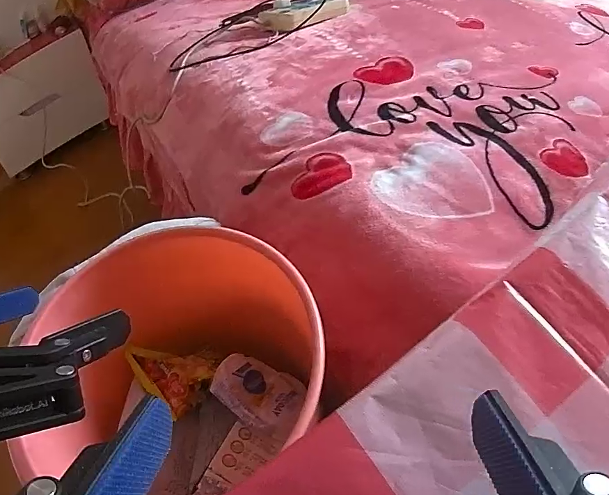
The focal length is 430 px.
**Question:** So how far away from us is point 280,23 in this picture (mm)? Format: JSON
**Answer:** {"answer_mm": 683}

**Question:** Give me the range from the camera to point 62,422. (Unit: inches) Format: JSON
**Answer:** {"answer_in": 5.0}

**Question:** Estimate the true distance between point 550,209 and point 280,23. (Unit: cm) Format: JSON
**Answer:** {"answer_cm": 57.5}

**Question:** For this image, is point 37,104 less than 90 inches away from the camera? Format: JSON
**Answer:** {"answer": true}

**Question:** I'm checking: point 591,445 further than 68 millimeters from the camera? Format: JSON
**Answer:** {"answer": true}

